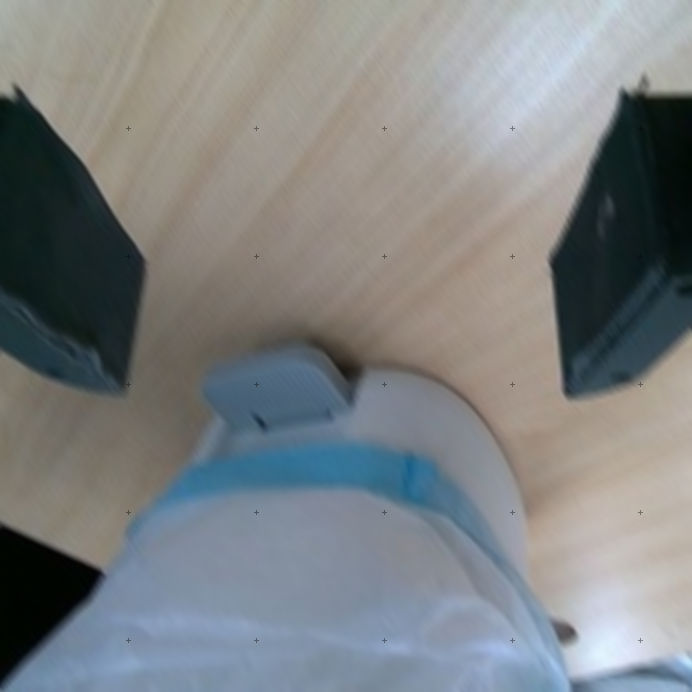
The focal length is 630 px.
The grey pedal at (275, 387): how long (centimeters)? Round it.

7

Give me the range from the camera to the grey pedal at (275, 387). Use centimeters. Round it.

29

